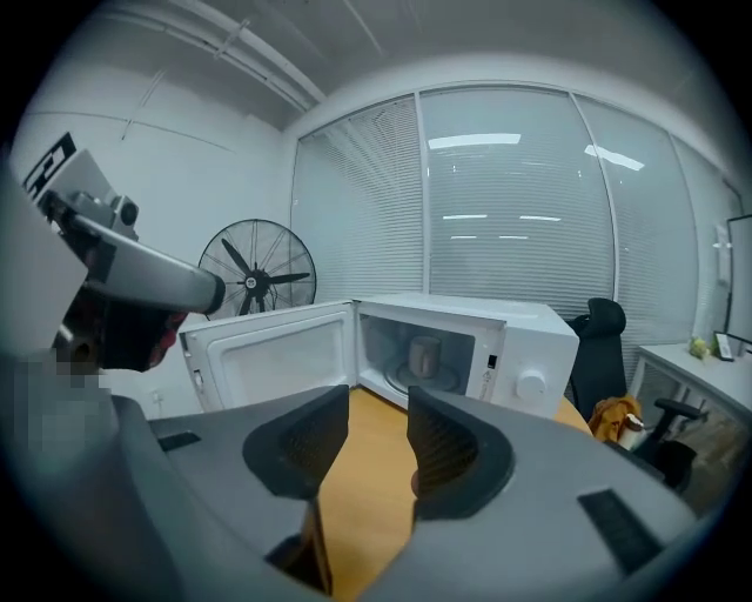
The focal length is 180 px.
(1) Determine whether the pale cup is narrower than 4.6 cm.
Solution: Nope
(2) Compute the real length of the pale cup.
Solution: Probably 10.9 cm.
